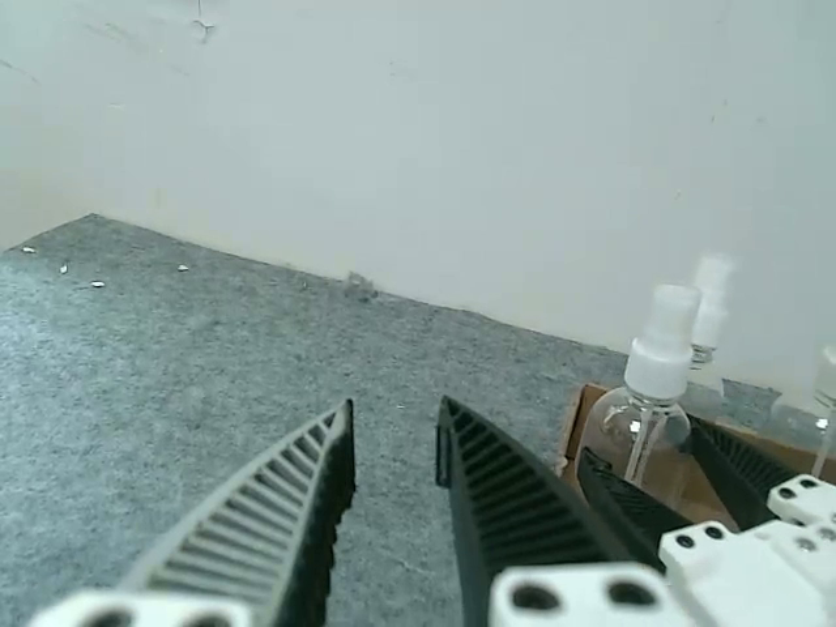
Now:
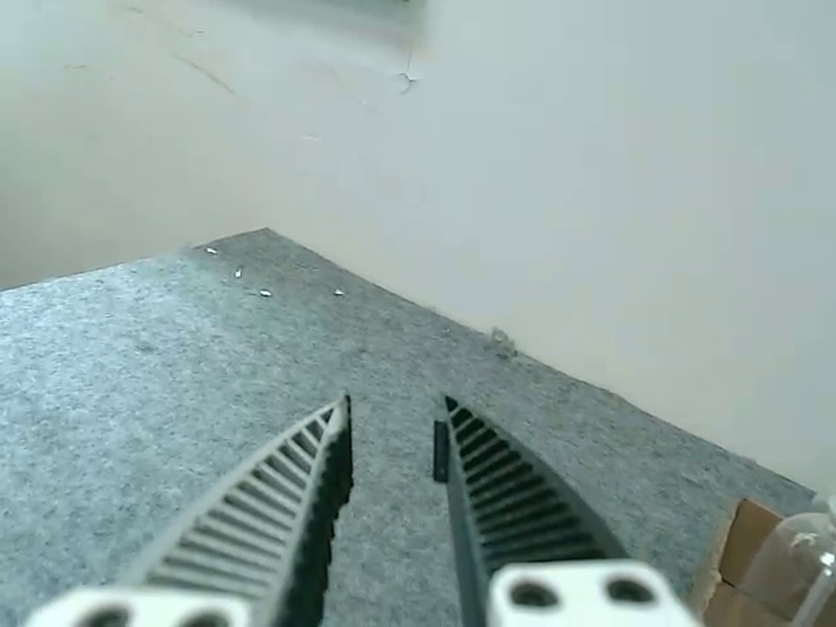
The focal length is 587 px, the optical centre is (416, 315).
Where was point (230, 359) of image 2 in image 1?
[64, 363]
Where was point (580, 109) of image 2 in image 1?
[385, 34]
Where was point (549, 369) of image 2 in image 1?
[411, 302]
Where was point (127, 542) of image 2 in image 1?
out of view
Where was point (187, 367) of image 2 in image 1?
[14, 382]
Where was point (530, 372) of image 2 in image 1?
[393, 309]
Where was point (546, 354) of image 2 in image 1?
[407, 289]
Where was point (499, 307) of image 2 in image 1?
[352, 251]
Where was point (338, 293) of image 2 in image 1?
[183, 268]
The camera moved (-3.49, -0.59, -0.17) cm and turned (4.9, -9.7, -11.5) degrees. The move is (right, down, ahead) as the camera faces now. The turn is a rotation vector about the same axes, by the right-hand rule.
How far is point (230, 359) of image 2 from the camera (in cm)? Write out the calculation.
Match in image 1: (64, 363)
Lens distortion: small
Without the rotation = (64, 363) rotated by (-4.9, 9.7, 11.5) degrees = (179, 351)
Shift in x = 179 - 230 = -51 px
Pixels from centre = 179 - 416 = -237 px
Depth = (focal length * move right - pixels from centre * move ahead) / shift = (587 * (-3.49) - (-237) * (-0.17)) / (-51) = (-2048.63 - 40.29) / (-51) = -2088.92 / (-51) = 41.0 cm
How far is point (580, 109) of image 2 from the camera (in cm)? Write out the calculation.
Match in image 1: (385, 34)
Lens distortion: small
Without the rotation = (385, 34) rotated by (-4.9, 9.7, 11.5) degrees = (534, 99)
Shift in x = 534 - 580 = -46 px
Pixels from centre = 534 - 416 = 118 px
Depth = (focal length * move right - pixels from centre * move ahead) / shift = (587 * (-3.49) - 118 * (-0.17)) / (-46) = (-2048.63 - (-20.06)) / (-46) = -2028.57 / (-46) = 44.1 cm
